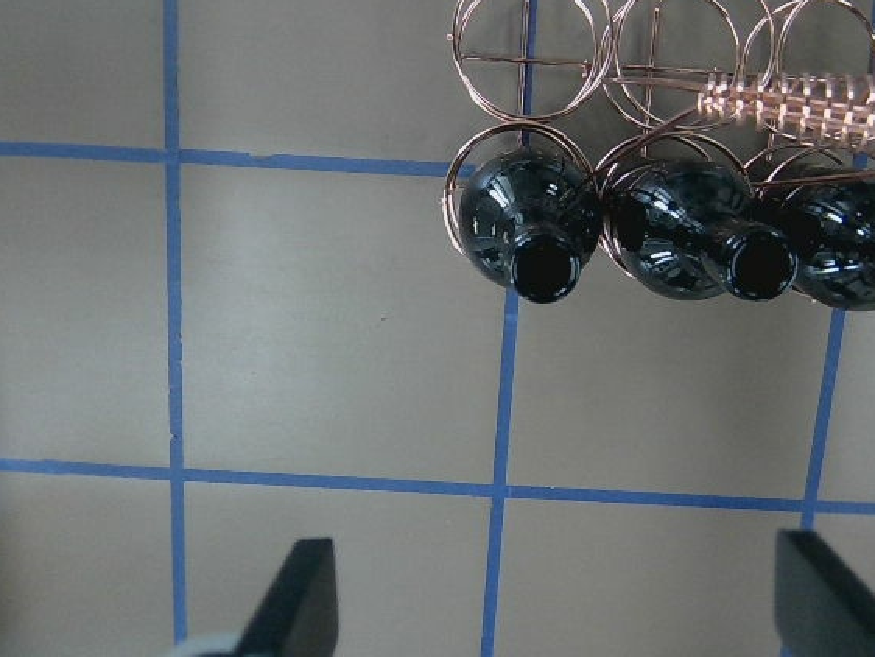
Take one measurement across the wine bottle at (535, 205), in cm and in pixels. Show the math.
Physical span ≈ 7.1 cm
Opposite edges: (496, 280), (562, 155)
Span in pixels = sqrt((562 - 496)^2 + (280 - 155)^2) = 141 px
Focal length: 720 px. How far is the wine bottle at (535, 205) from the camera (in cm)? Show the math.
Distance from the camera = focal length * physical span / span in pixels = 720 * 7.1 / 141 = 36.3 cm
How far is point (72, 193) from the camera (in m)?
0.513
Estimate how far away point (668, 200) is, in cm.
35.2
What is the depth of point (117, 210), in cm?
51.5
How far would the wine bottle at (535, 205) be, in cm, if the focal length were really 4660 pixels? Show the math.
Distance from the camera = focal length * physical span / span in pixels = 4660 * 7.1 / 141 = 234.7 cm
